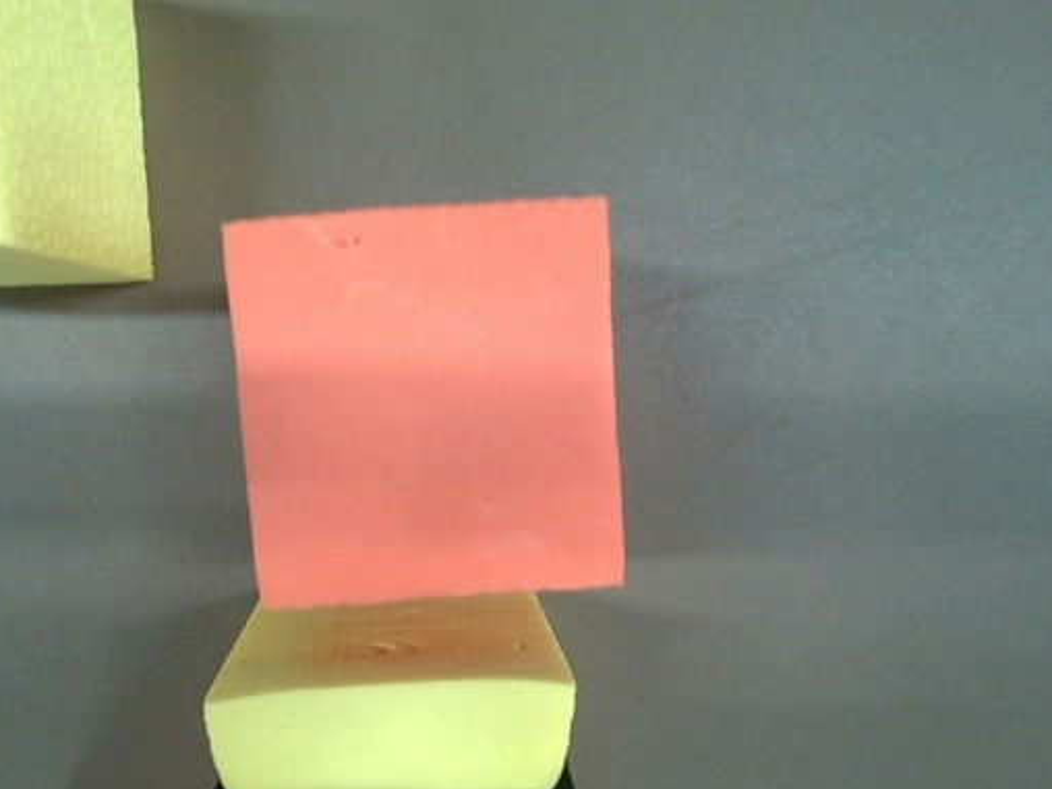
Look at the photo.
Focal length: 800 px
Q: Quick one: is the orange block at <425, 346> under 0.03 m wide?
A: No.
